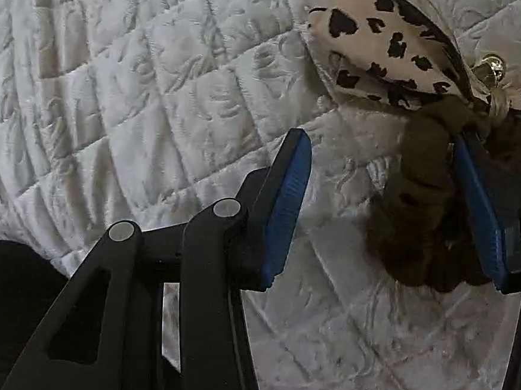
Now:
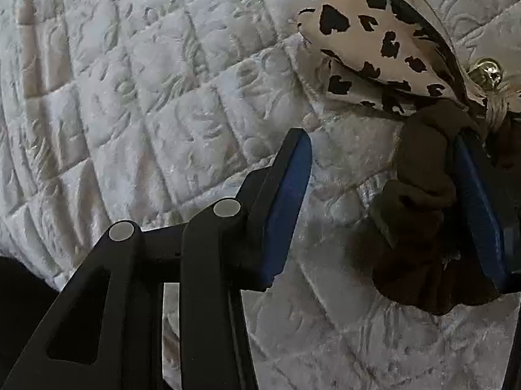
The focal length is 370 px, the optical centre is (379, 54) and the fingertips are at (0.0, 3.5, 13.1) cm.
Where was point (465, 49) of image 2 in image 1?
[470, 40]
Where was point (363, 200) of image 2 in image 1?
[373, 179]
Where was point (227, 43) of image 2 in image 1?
[245, 27]
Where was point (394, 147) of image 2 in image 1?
[400, 137]
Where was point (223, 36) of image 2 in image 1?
[241, 20]
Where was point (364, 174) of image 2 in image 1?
[373, 155]
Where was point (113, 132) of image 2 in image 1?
[130, 111]
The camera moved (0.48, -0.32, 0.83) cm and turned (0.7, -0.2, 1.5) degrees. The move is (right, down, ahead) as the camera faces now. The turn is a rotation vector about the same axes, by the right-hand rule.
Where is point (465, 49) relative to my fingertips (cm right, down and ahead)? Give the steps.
Same point in image 1: (470, 40)
Lens distortion: small
Corrected for the turn = (470, 40) rotated by (-0.7, 0.2, -1.5) degrees = (471, 42)
Disparity in y = 42 - 49 = -7 px, too small to triangulate
Depth ≈ 15.0 cm
Right of the camera = (x - centre x) × depth / focal length = (465 - 379) × 15.0 / 370 = 3.5 cm
Down from the camera = (y - centre y) × depth / focal length = (49 - 54) × 15.0 / 370 = -0.2 cm
Offset = (right, down, depth) - fingertips = (3.5, -0.2, 15.0) - (0.0, 3.5, 13.1) = (3.5, -3.7, 1.9) cm
Between the fingers? no
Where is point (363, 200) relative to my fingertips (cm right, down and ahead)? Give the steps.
Same point in image 1: (373, 179)
Lens distortion: too large to triangulate
Depth ≈ 12.1 cm
Right of the camera ≈ -0.6 cm
Down from the camera ≈ 5.1 cm
Offset = (right, down, depth) - fingertips = (-0.6, 5.1, 12.1) - (0.0, 3.5, 13.1) = (-0.6, 1.6, -1.0) cm
Between the fingers? maybe
